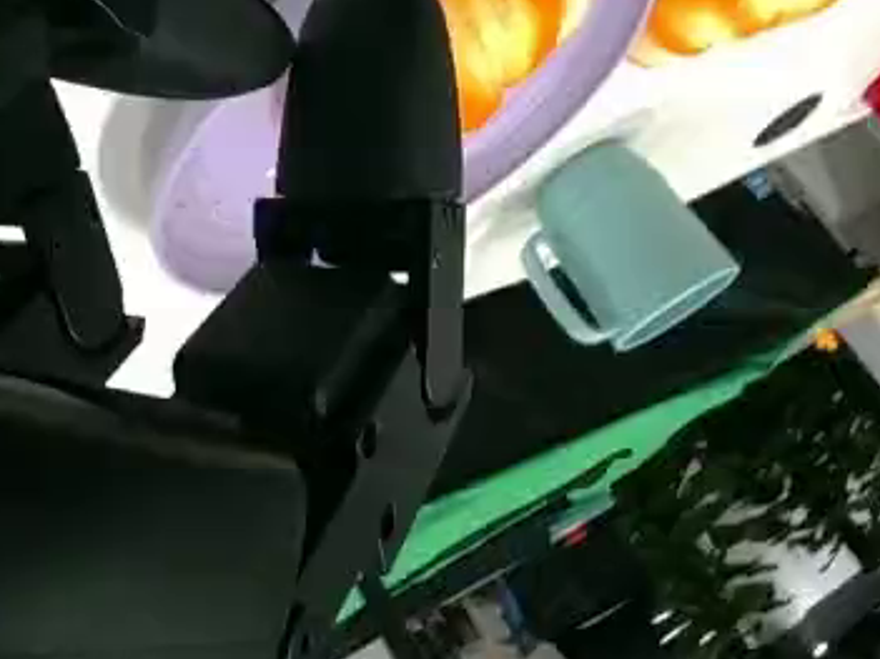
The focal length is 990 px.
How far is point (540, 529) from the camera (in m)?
1.427
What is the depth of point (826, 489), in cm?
398.4
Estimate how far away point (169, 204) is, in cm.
32.0
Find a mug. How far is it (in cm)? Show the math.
Position in the image: (640, 259)
Edges: (548, 307), (679, 198)
Size in the image = √((679 − 548)² + (307 − 198)²) = 170 px
True size ≈ 9.3 cm
Depth = focal length × true size ÷ size in the image = 990 × 9.3 ÷ 170 = 54.2 cm
